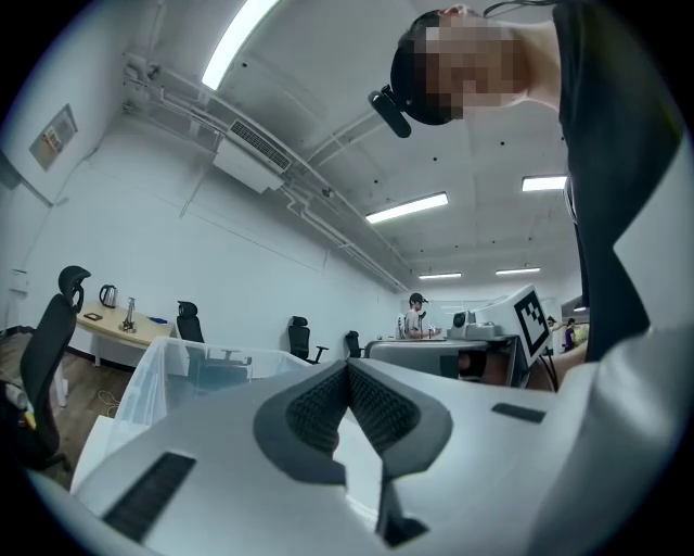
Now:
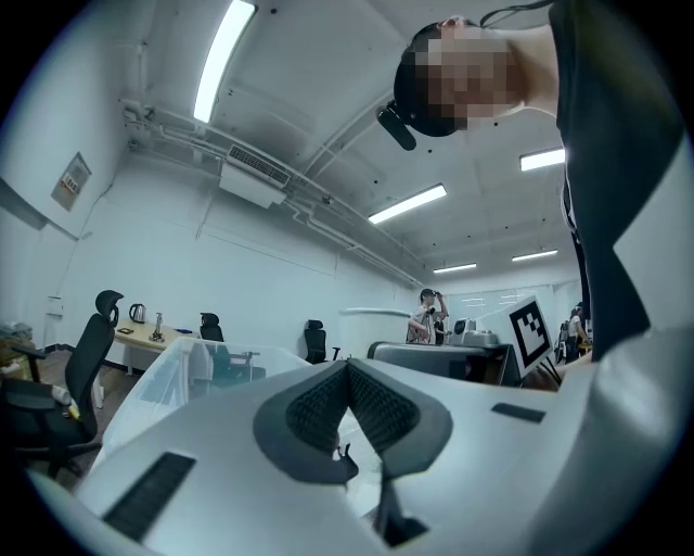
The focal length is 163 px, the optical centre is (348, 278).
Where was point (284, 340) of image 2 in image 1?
[266, 337]
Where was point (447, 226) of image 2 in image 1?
[437, 234]
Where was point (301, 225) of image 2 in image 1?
[295, 215]
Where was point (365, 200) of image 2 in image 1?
[364, 198]
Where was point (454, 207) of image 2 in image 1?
[447, 217]
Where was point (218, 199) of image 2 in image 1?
[209, 177]
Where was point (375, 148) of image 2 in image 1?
[383, 147]
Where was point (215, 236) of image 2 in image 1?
[201, 216]
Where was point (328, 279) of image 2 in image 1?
[316, 275]
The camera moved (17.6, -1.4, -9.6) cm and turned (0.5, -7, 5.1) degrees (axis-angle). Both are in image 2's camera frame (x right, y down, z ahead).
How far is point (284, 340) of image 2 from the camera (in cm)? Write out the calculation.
Match in image 1: (266, 337)
Lens distortion: too large to triangulate
Depth by eye ≈ 269.9 cm
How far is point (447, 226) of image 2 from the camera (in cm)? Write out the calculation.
Match in image 1: (437, 234)
Lens distortion: too large to triangulate
Depth by eye ≈ 383.0 cm
